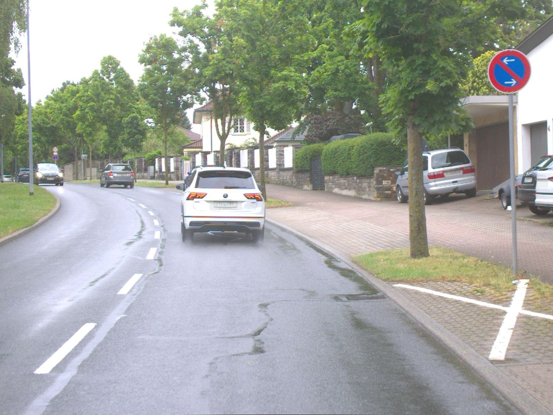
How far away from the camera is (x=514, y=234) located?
23.5 metres

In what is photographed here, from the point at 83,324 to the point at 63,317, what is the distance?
40 cm

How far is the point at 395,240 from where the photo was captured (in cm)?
2359

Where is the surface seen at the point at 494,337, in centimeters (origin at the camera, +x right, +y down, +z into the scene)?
(199, 117, 1082)

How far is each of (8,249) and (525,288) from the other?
1111 centimetres

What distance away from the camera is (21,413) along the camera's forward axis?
745cm

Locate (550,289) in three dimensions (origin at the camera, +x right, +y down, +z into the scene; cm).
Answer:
(322, 96, 1392)

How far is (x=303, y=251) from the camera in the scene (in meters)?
22.1

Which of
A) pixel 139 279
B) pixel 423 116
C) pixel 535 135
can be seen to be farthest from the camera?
pixel 535 135

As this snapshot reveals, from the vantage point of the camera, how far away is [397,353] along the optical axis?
10.2 meters

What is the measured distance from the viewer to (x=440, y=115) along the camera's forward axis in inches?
742

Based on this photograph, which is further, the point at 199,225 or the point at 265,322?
the point at 199,225

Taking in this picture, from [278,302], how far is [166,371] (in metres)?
4.85

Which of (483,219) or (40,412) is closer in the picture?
(40,412)

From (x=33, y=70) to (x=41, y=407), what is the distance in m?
72.8

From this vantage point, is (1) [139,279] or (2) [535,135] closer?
(1) [139,279]

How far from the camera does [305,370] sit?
9.30 m

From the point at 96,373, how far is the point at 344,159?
1686 inches

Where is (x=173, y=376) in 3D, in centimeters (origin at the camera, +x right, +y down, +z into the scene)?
(-78, 126, 891)

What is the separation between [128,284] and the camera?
1603cm

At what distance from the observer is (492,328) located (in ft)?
37.3

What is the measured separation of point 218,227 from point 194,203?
77 centimetres

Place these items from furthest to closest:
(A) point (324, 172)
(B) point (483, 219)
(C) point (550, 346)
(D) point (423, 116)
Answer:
(A) point (324, 172), (B) point (483, 219), (D) point (423, 116), (C) point (550, 346)
